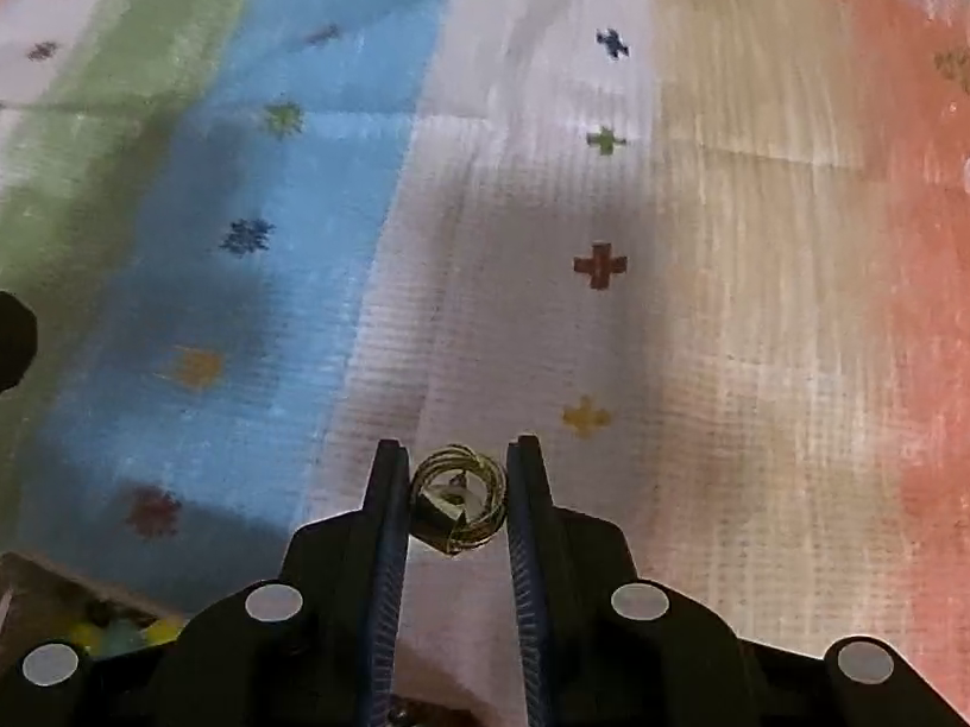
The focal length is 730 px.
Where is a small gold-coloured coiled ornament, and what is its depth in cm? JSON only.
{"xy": [454, 482], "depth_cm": 12.4}
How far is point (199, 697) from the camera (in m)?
0.062
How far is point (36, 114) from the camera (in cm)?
33.9
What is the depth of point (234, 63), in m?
0.342
